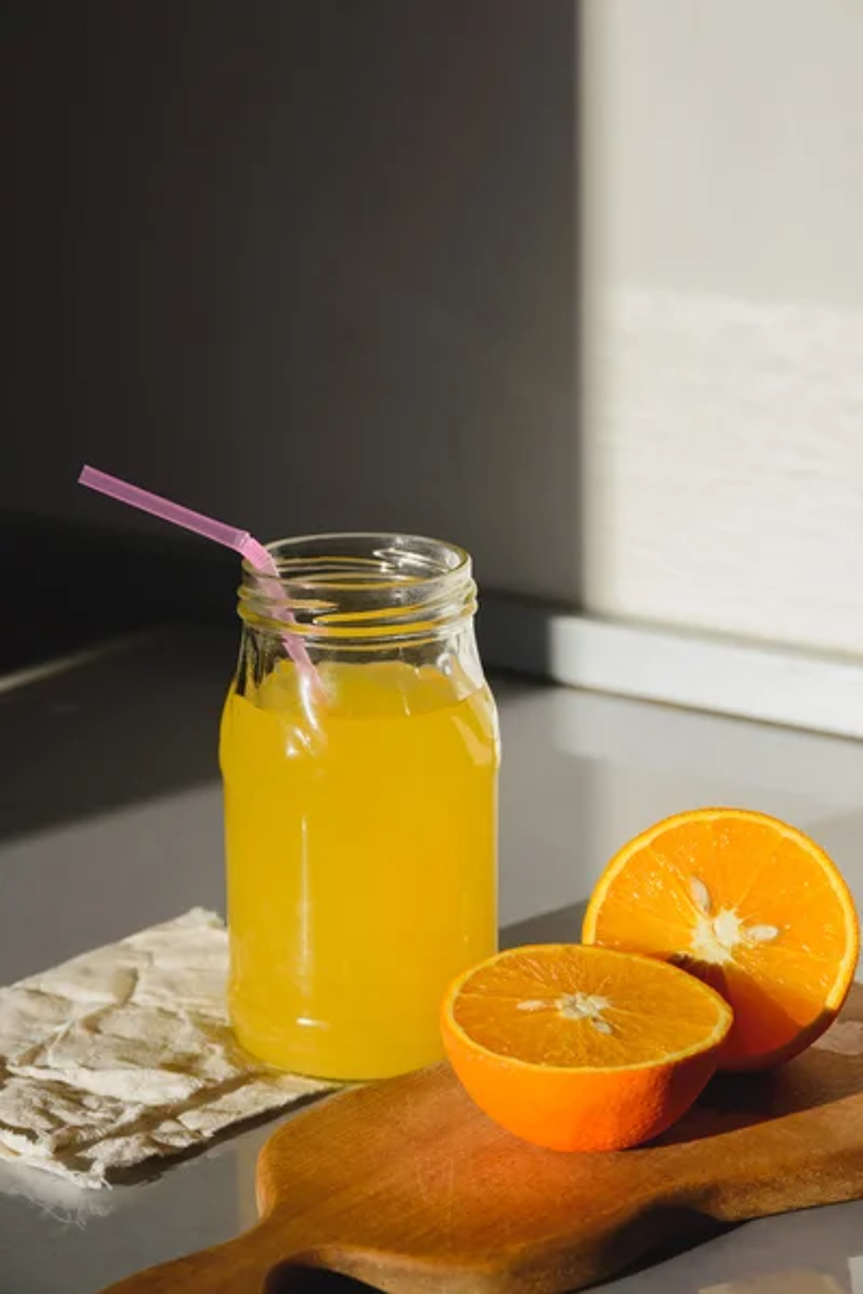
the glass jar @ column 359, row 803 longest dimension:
14.6 cm.
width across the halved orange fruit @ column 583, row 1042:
6.8 cm.
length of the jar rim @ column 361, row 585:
6.3 cm.
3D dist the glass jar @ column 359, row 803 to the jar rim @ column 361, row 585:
5.9 cm.
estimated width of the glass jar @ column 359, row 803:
7.2 cm.
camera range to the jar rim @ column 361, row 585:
85.2 cm.
